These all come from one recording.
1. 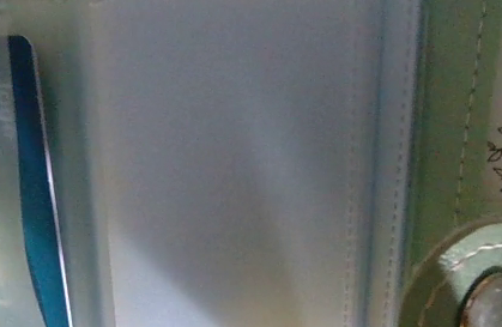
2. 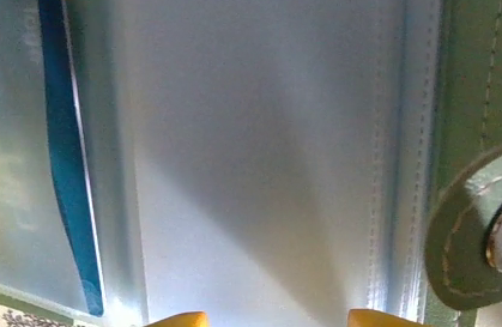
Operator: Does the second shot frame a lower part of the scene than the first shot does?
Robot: yes
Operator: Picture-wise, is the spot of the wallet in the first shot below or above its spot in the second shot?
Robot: below
